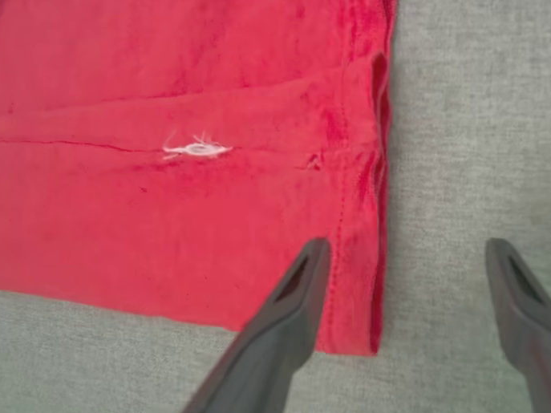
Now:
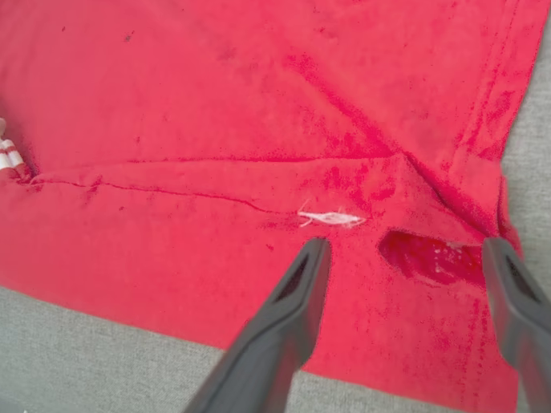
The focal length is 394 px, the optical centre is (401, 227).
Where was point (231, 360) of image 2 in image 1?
on the gripper
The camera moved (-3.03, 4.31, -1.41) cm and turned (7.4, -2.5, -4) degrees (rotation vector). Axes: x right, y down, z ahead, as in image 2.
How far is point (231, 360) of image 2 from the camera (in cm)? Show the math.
Match in image 1: it moves with the camera, so can't triangulate
Depth by eye ≈ 7.0 cm
